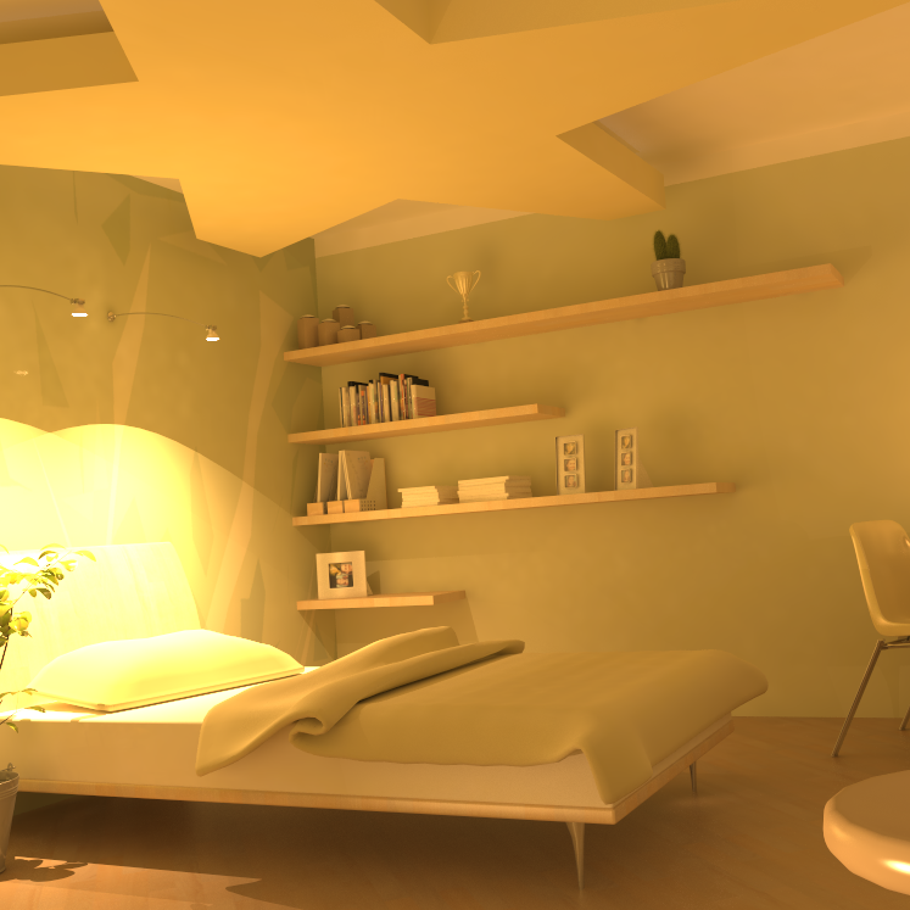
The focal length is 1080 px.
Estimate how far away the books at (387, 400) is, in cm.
513.7
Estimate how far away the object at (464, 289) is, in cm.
500.4
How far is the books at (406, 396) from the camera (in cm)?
508.3
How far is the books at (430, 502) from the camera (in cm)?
502.0
